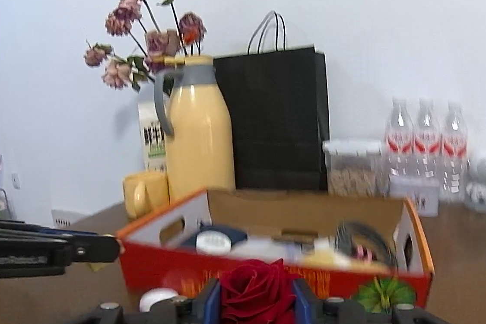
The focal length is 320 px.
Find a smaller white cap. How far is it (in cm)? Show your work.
Position in the image: (209, 239)
Edge pixels: (196, 240), (231, 246)
Apparent size = √((231 − 196)² + (246 − 240)²) = 36 px
True size ≈ 4.2 cm
Depth = focal length × true size ÷ apparent size = 320 × 4.2 ÷ 36 = 37.3 cm
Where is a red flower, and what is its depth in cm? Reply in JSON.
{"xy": [257, 298], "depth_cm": 12.6}
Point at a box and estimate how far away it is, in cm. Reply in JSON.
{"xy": [149, 261], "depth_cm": 32.4}
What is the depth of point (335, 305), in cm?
9.7
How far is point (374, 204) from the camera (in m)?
0.449
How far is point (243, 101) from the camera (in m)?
0.679
